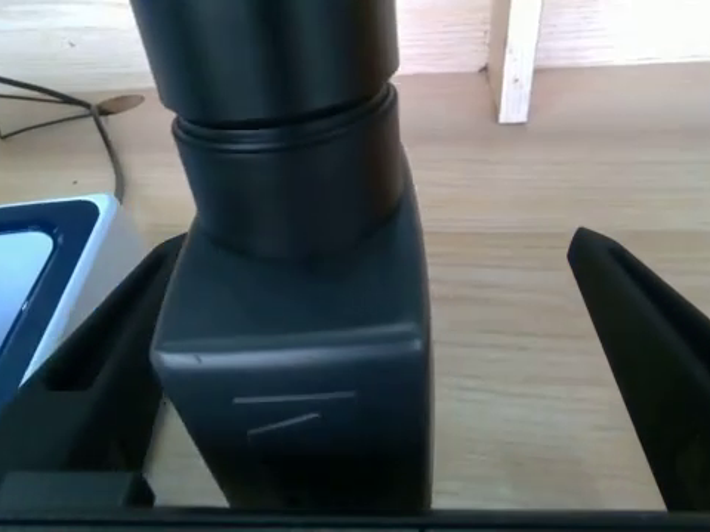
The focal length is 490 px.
(1) Compared with the surface at column 577, row 132, is the surface at column 132, row 282 farther from the camera?
Solution: Nope
(2) Camera-to-surface at column 460, row 53 range, in millimetres? Number only.
Solution: 387
(3) How much distance separates the camera from the surface at column 707, row 324, in millimetres? Number only.
Solution: 87
